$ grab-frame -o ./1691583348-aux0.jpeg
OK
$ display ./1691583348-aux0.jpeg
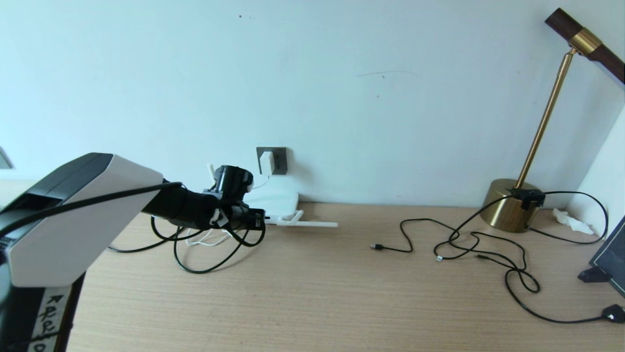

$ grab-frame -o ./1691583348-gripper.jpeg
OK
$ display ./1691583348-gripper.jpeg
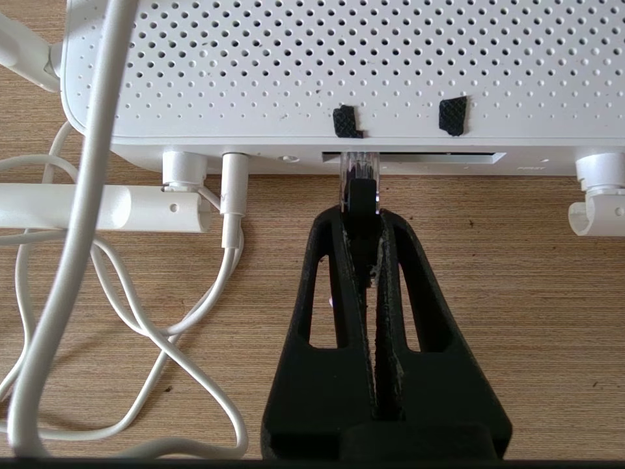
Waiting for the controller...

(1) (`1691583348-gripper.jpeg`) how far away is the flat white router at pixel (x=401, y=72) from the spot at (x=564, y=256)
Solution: 8.6 cm
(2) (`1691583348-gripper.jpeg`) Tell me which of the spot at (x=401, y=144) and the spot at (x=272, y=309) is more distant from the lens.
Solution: The spot at (x=272, y=309)
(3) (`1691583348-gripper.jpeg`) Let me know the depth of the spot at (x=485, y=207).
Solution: 14.8 cm
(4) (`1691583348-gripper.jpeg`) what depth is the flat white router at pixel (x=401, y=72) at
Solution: 12.0 cm
